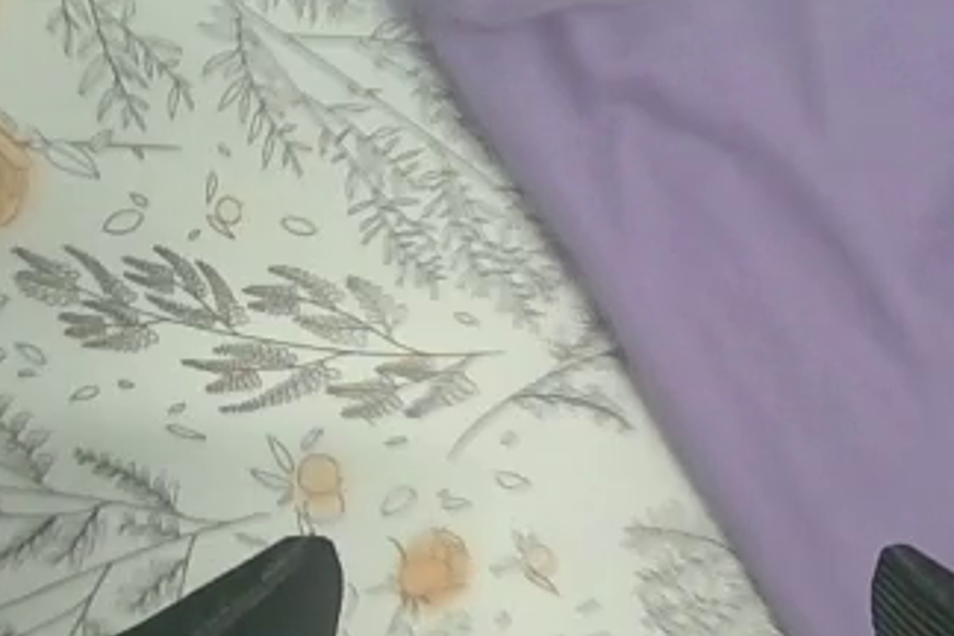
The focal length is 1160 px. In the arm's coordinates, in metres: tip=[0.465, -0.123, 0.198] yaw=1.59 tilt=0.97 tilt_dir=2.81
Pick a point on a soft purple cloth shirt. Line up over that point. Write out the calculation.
Soft purple cloth shirt: pixel (896, 151)
Where the gripper would land: (332, 504)
Gap right in the picture ≈ 0.164 m
Gap up in the picture ≈ 0.103 m
Picture right, in the arm's axes = (cos(yaw), sin(yaw)) = (cos(1.59), sin(1.59)) = (-0.019, 1.000)
Picture up, in the arm's axes = (-sin(yaw), cos(yaw)) = (-1.000, -0.019)
Move = gap right × picture right + gap up × picture up = 0.164 × (-0.019, 1.000) + 0.103 × (-1.000, -0.019) = (-0.106, 0.162) m
Target = tip + move = (0.465, -0.123) + (-0.106, 0.162) = (0.359, 0.039) m
Distance to move = √((-0.106)² + 0.162²) = 0.194 m
Lined up before moving (within 0.02 m)? 0.194 ≥ 0.02, so no
